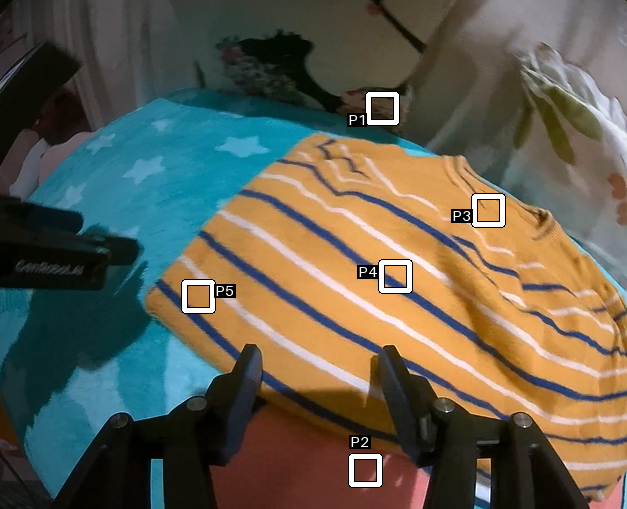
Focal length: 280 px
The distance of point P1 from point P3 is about 18.0 cm.
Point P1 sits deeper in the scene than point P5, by 15.6 cm.
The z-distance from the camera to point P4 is 15.6 cm.
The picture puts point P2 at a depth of 11.3 cm.
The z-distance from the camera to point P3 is 23.0 cm.
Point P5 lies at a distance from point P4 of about 11.6 cm.
